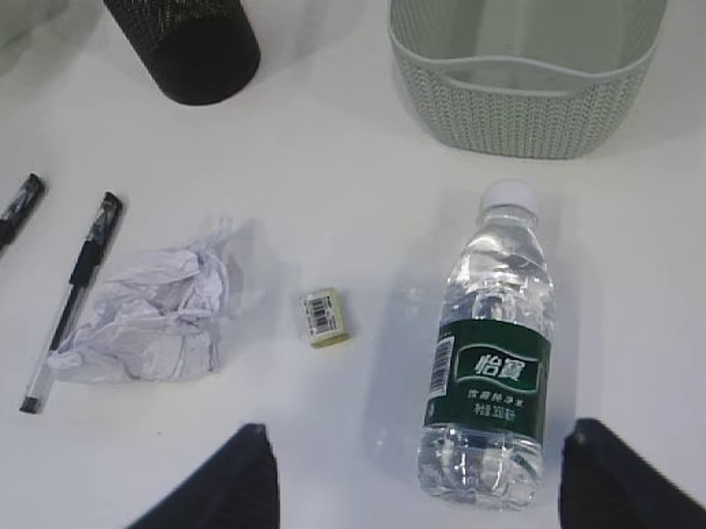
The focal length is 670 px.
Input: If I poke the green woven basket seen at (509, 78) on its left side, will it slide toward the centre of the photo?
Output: no
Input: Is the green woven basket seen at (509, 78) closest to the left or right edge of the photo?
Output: right
